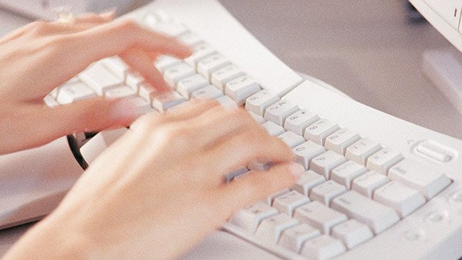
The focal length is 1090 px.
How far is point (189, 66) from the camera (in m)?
0.796
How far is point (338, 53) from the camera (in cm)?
89.6
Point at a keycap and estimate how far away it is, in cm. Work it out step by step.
Position in the image: (365, 211)
Edges: (333, 198), (395, 222)
Size in the image = √((395 - 333)² + (222 - 198)²) = 66 px
Physical size ≈ 3.9 cm
Depth = focal length × physical size / size in the image = 1090 × 3.9 / 66 = 64.4 cm
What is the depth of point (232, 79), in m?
0.772
